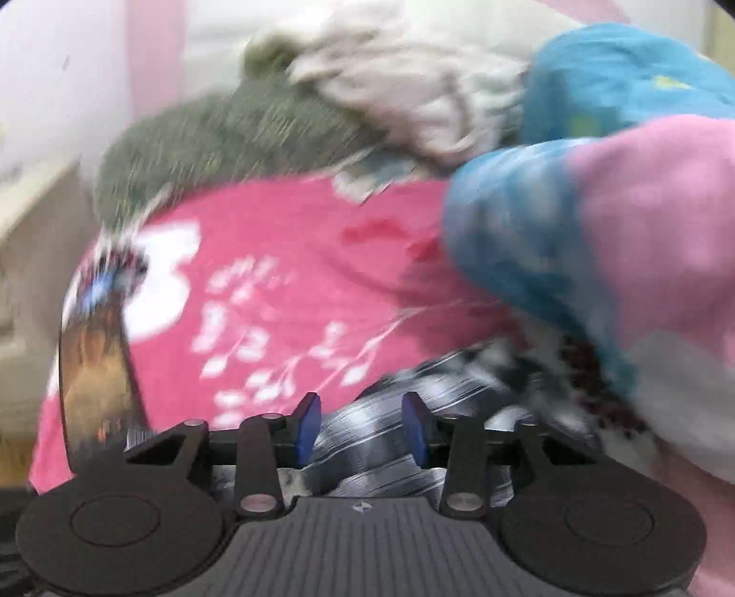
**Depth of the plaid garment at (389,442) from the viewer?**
About 17.0 centimetres.

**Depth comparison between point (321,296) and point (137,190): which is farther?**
Point (137,190).

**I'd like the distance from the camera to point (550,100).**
About 28.8 centimetres.

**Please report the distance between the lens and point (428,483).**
About 15.5 centimetres.

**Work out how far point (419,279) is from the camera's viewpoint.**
About 29.1 centimetres.

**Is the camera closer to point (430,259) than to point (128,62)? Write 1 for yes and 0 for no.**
1

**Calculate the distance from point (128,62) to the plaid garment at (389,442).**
About 71.7 centimetres.

